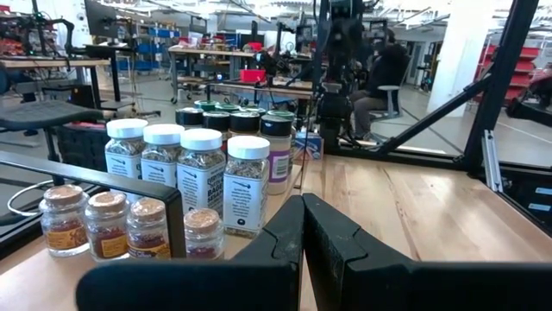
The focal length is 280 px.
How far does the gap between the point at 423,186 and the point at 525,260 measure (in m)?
0.23

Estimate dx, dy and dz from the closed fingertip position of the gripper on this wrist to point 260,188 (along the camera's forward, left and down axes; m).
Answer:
(0.186, 0.028, 0.014)

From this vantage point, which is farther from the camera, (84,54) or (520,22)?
(84,54)

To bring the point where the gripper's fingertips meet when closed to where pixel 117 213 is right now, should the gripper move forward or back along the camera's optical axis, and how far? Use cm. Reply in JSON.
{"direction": "forward", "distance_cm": 14.1}

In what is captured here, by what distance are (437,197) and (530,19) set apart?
41.8cm

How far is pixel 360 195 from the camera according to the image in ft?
1.77

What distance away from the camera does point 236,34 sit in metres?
3.97

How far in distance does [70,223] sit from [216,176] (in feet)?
0.47

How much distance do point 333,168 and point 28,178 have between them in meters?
2.38

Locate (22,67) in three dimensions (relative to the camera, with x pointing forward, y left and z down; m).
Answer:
(2.524, 2.329, -0.818)

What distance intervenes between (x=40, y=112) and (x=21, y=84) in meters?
1.82

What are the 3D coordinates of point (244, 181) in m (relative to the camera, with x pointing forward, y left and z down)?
(0.291, 0.035, 0.025)

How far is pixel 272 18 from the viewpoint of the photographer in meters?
4.01

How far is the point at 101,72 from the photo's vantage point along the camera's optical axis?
3.72 meters

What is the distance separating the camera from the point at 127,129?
0.32 m

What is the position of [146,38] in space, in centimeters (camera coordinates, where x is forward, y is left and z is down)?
(411.3, 195.7, -176.6)

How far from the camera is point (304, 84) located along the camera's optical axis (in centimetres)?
217.9

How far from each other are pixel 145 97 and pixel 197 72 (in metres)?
0.83

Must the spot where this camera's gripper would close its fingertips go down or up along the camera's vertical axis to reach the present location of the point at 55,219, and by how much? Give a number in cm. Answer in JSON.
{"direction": "down", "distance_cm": 3.8}

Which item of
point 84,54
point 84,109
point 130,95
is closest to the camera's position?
point 84,109

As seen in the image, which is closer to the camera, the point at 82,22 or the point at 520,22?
the point at 520,22

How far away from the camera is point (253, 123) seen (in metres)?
0.40

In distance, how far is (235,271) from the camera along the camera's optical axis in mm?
34

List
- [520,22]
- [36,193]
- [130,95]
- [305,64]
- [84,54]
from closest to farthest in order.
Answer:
[520,22], [36,193], [305,64], [84,54], [130,95]

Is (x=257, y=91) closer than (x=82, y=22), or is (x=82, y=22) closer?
(x=257, y=91)

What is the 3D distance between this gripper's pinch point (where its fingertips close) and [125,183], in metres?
0.10

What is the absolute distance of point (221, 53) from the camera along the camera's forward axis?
3.35 metres
